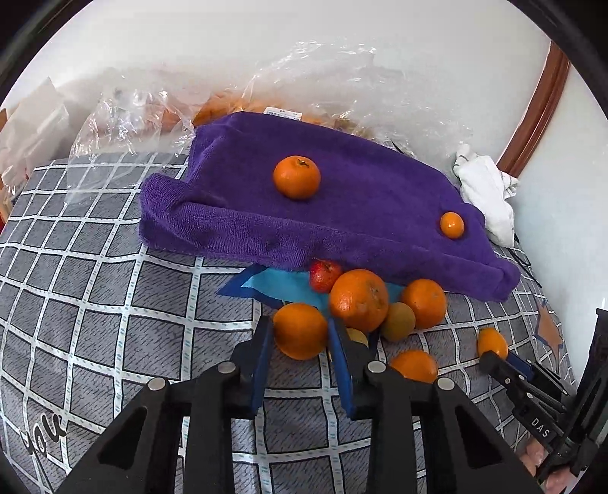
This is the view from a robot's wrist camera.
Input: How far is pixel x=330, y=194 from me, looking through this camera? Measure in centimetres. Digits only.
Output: 23.3
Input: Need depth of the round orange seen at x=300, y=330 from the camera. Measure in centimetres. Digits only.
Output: 11.8
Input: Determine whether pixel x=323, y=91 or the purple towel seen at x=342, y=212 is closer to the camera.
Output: purple towel seen at x=342, y=212
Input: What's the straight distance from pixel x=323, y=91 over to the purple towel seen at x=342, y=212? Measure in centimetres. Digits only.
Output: 25.7
